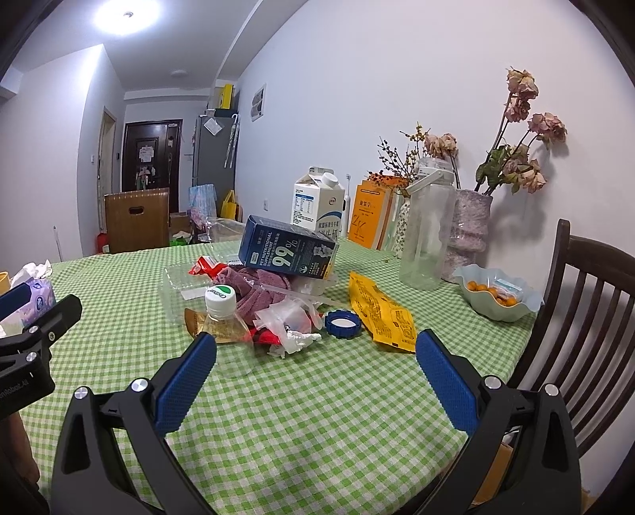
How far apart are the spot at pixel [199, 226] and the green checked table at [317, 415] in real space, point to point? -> 276.9 cm.
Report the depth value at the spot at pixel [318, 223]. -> 43.1 cm.
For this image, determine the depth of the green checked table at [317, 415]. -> 20.5 cm.
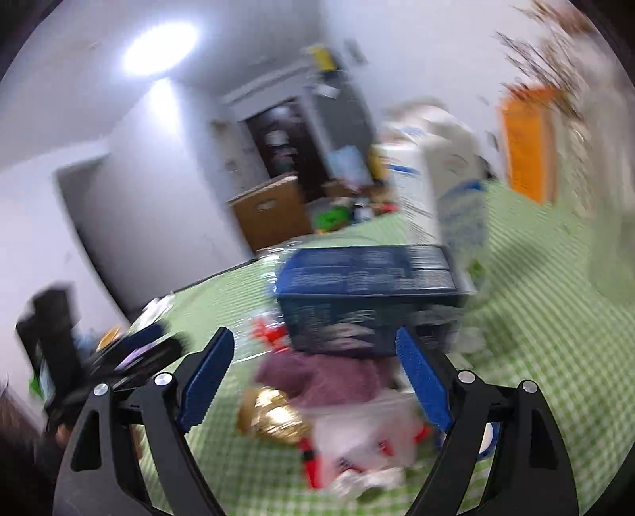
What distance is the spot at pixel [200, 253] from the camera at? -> 279.5 cm.
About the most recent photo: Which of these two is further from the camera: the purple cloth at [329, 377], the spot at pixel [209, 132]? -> The spot at pixel [209, 132].
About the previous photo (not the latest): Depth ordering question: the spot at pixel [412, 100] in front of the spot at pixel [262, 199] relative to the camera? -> Yes.
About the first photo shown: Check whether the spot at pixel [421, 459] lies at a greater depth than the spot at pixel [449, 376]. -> Yes.
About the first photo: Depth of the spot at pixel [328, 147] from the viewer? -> 118.4 cm.
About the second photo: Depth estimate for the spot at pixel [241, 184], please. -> 338.2 cm.
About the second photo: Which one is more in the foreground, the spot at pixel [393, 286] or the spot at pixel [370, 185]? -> The spot at pixel [393, 286].
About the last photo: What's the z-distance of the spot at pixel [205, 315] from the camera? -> 54.0 cm.
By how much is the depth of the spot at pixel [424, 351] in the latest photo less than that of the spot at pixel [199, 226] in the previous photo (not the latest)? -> 247.1 cm.
